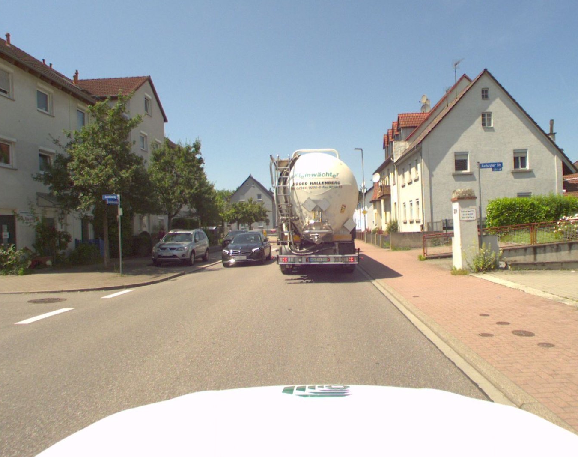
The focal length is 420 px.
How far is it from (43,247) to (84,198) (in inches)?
177

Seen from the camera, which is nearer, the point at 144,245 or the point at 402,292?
the point at 402,292

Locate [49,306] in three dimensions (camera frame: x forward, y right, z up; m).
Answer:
(9.15, -5.06, -1.65)

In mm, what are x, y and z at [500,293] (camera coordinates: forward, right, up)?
(8464, 4448, -1339)

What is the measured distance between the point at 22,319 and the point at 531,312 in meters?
8.85

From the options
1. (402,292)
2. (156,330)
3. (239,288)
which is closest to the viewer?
(156,330)

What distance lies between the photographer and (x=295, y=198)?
463 inches

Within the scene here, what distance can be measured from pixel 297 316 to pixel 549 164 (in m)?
26.1

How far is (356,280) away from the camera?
11.9 m

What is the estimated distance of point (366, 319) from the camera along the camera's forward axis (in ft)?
22.3

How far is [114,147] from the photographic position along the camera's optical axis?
627 inches

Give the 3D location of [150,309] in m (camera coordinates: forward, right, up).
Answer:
(8.45, -2.73, -1.60)

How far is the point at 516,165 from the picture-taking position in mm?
26927

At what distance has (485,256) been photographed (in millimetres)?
11633

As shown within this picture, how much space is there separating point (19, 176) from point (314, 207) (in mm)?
12848

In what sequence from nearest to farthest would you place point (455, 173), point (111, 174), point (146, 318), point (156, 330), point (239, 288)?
point (156, 330), point (146, 318), point (239, 288), point (111, 174), point (455, 173)

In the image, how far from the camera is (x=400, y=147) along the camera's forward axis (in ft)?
116

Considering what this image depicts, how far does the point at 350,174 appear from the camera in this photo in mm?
11904

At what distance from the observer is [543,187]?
86.4 feet

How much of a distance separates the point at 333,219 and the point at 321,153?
2.44 metres

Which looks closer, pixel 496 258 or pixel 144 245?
pixel 496 258

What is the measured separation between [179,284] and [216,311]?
207 inches

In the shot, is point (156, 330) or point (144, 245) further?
point (144, 245)
